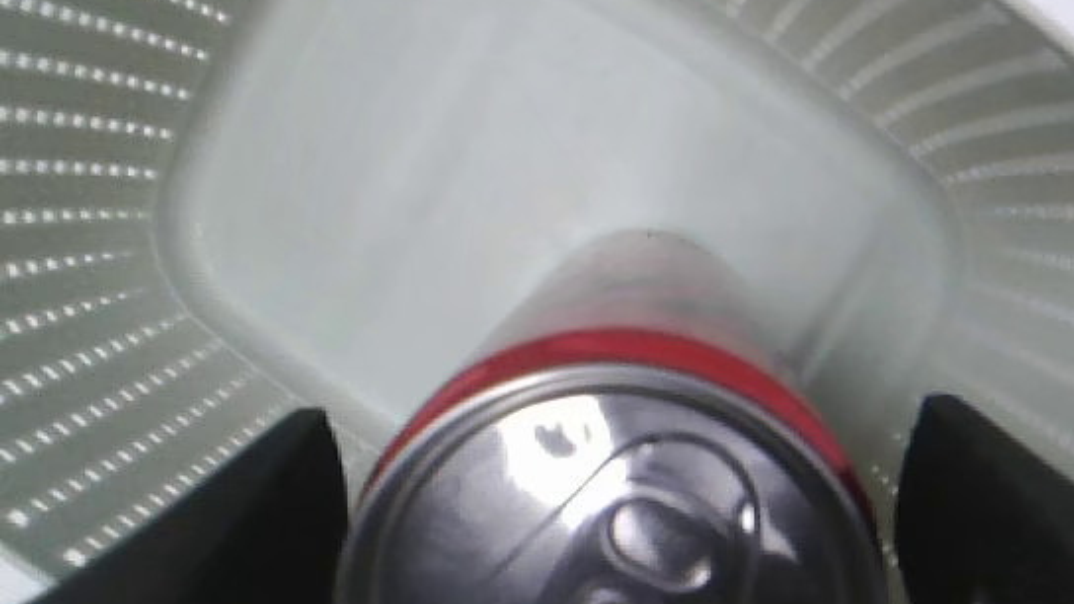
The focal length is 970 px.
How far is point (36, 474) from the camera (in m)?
0.174
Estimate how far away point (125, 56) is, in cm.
20.2
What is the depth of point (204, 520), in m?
0.091
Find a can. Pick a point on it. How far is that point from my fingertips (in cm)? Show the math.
Where the fingertips would meet: pixel (626, 485), depth: about 12.1 cm
Can: pixel (613, 583), depth: about 8.8 cm
Forward = object depth - fingertip depth = 8.8 - 12.1 = -3.3 cm
Right of the fingertips: about -0.1 cm
Down from the fingertips: about 0.2 cm
Total distance = sqrt(forward^2 + right^2 + down^2) = sqrt((-3.3)^2 + (-0.1)^2 + 0.2^2) = 3.3 cm
